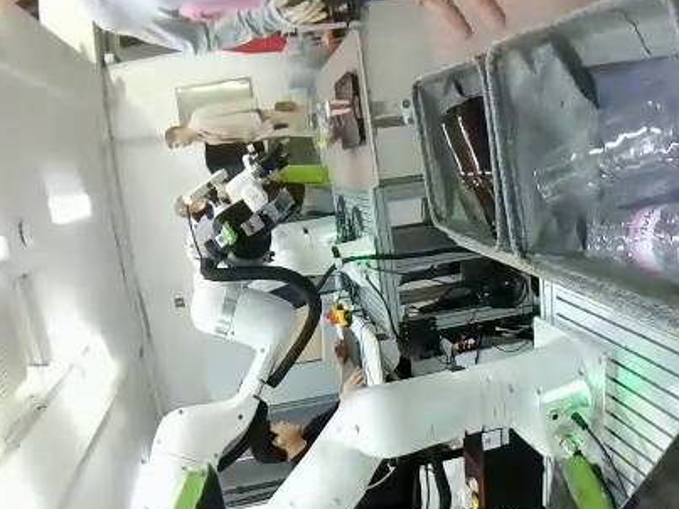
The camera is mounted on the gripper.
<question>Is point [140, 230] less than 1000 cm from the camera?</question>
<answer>yes</answer>
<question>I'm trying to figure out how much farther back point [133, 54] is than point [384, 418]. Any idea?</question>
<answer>approximately 441.1 cm</answer>
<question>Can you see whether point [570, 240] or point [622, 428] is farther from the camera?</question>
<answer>point [622, 428]</answer>
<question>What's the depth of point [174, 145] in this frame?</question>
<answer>approximately 494.8 cm</answer>
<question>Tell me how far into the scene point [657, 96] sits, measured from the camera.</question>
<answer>approximately 44.8 cm</answer>
